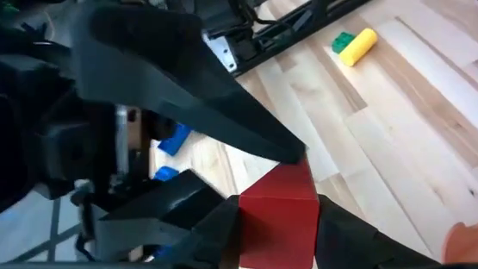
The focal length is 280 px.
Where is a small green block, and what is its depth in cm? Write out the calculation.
Pixel: (344, 39)
Edge pixels: (333, 50), (349, 34)
Apparent size = √((349 − 333)² + (50 − 34)²) = 23 px
Real size ≈ 3.7 cm
Distance from the camera = focal length × real size / apparent size = 280 × 3.7 / 23 = 45.0 cm
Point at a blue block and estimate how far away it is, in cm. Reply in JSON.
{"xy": [174, 147], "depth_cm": 54.3}
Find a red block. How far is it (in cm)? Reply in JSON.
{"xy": [279, 201], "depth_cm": 8.7}
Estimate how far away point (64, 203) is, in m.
1.993
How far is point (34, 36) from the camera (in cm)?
14.6
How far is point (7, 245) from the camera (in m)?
2.047
